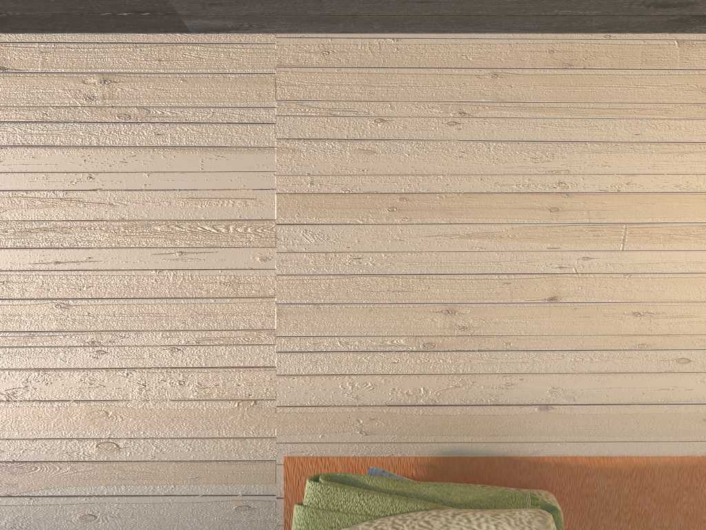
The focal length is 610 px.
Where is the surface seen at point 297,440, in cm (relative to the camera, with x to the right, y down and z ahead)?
(-8, 26, 91)

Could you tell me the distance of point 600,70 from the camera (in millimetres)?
910

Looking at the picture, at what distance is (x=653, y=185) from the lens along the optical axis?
2.99ft

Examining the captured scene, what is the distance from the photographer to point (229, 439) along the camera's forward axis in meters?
0.91

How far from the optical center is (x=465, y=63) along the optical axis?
91 cm

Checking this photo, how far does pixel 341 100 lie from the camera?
2.99 ft

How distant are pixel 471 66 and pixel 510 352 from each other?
0.43 metres

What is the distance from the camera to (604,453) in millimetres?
911

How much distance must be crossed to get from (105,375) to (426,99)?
0.63 m

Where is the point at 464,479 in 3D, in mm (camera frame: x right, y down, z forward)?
(165, 319, 908)

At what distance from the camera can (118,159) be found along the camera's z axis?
0.91m

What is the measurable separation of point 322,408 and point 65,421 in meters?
0.38

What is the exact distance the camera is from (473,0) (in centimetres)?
79

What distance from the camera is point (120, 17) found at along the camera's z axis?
0.85m

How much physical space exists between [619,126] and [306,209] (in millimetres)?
482

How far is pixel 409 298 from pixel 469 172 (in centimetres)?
21

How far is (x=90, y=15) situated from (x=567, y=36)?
684mm

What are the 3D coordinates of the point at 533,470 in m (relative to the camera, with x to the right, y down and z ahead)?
(0.27, 0.30, 0.91)
